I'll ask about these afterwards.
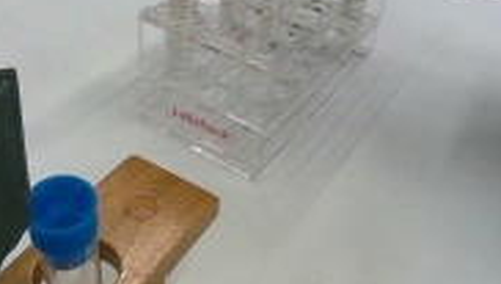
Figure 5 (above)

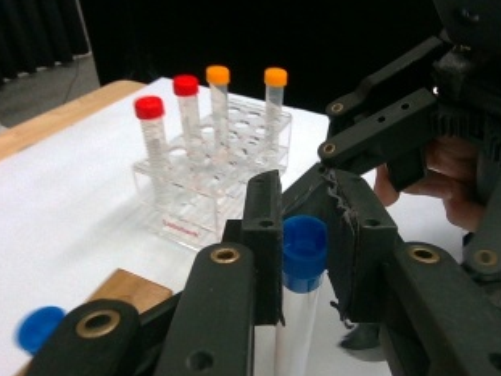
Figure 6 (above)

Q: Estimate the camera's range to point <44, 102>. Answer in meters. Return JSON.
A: {"value_m": 1.948}
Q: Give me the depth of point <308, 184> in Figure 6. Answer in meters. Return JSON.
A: {"value_m": 0.130}
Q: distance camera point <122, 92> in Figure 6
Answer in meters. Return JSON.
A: {"value_m": 0.621}
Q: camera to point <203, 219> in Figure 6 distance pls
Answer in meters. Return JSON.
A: {"value_m": 0.319}
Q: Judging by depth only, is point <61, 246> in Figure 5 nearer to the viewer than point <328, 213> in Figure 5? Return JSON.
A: {"value": true}
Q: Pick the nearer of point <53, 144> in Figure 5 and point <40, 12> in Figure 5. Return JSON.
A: {"value": "point <53, 144> in Figure 5"}
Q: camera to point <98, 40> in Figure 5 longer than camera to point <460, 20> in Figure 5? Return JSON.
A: {"value": false}
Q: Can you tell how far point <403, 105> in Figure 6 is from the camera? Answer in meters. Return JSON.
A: {"value_m": 0.139}
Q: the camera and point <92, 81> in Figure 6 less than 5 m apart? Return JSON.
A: {"value": true}
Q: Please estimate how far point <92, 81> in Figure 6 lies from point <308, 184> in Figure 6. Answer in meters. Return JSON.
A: {"value_m": 2.350}
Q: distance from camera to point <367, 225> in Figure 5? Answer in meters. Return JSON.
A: {"value_m": 0.306}
